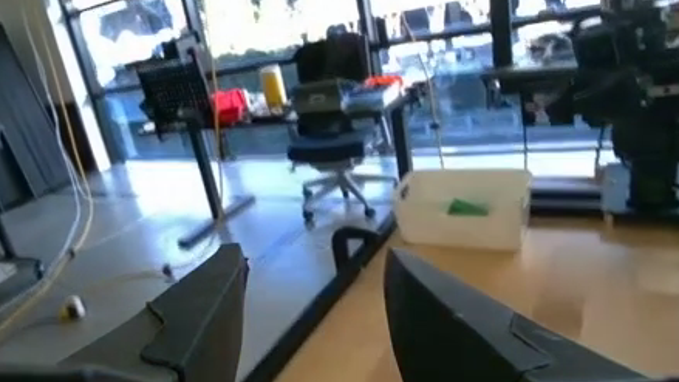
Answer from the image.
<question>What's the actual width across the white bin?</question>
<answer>191 mm.</answer>
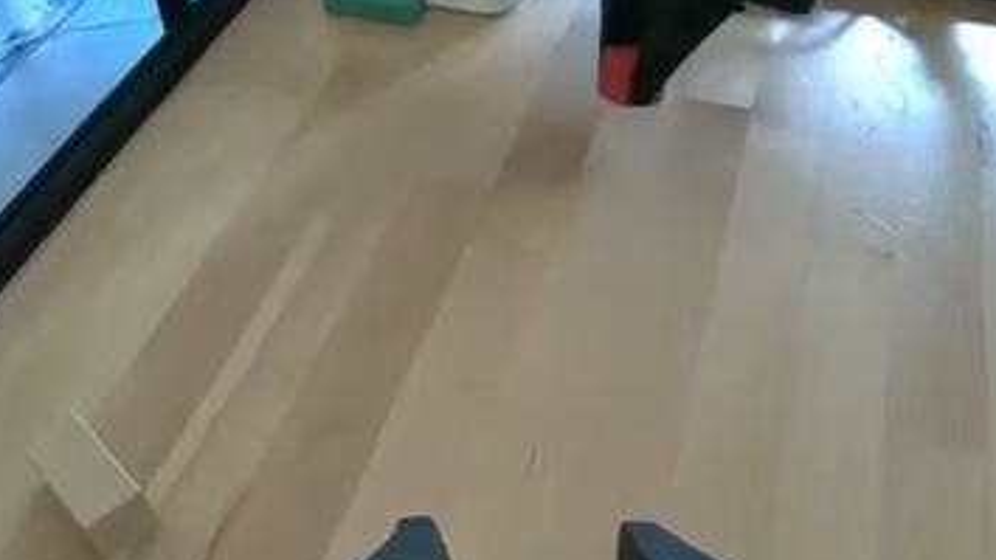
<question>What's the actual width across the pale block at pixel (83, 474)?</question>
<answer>28 mm.</answer>
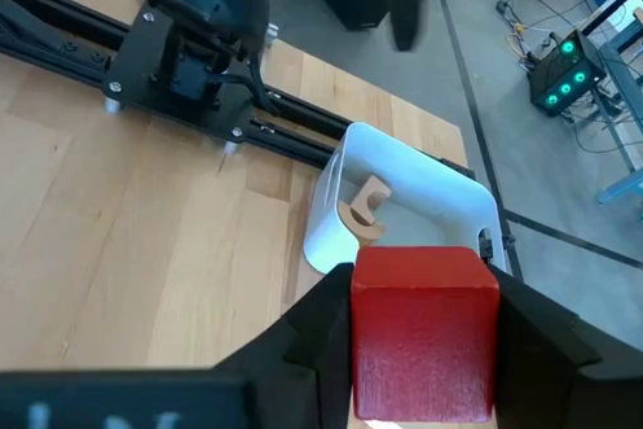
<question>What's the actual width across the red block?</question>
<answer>29 mm.</answer>
